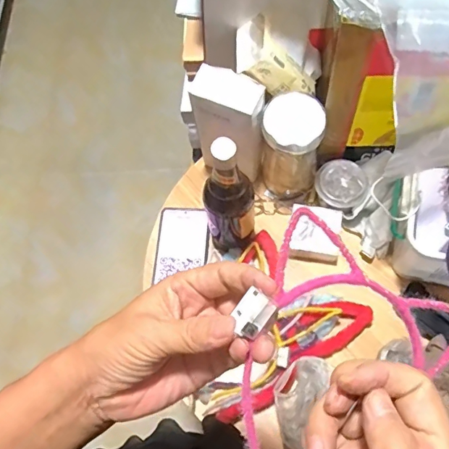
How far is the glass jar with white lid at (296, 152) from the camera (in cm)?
68.1
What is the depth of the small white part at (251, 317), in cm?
25.2
